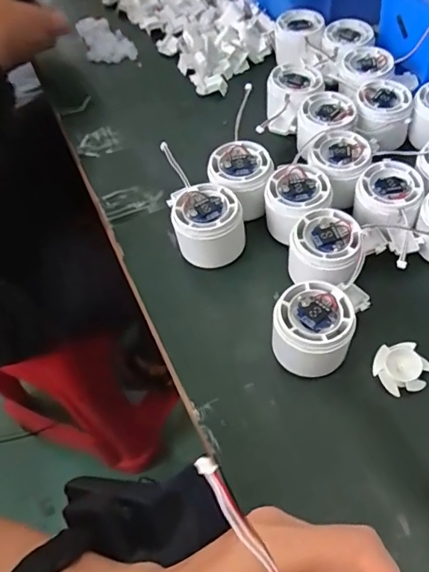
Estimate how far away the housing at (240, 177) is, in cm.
46.6
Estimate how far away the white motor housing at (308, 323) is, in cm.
37.5
